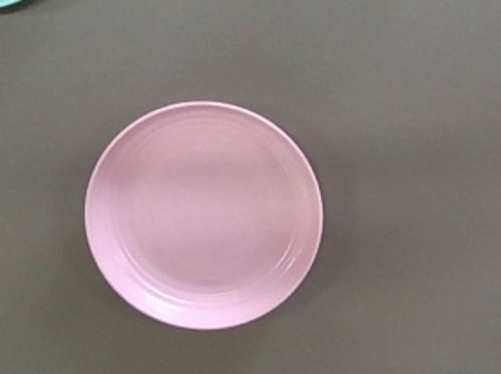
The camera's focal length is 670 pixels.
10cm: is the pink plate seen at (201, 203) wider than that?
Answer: yes
